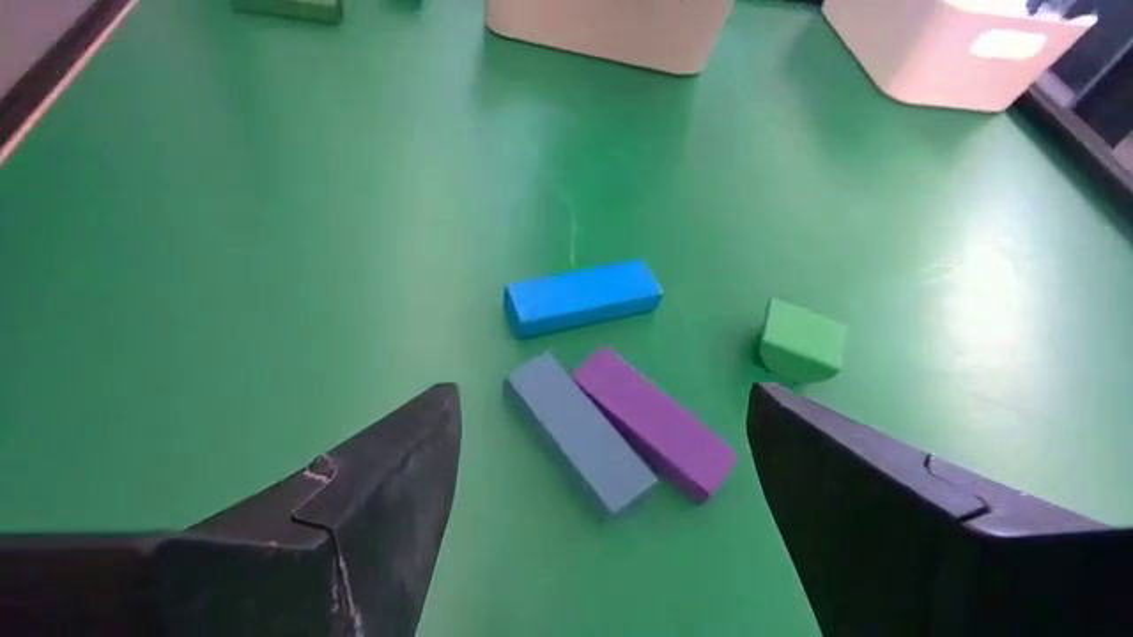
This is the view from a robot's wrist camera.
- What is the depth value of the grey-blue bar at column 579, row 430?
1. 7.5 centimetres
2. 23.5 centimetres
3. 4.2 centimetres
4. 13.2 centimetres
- 2. 23.5 centimetres
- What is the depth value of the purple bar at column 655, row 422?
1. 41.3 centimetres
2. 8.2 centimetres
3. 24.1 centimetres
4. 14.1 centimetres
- 3. 24.1 centimetres
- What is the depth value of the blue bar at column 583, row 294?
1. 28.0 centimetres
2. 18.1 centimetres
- 1. 28.0 centimetres
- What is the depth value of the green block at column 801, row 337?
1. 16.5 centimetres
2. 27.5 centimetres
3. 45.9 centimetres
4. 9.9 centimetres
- 2. 27.5 centimetres
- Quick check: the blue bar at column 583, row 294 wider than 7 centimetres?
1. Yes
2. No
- 2. No
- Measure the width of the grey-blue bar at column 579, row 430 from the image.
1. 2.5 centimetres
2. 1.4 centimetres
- 1. 2.5 centimetres
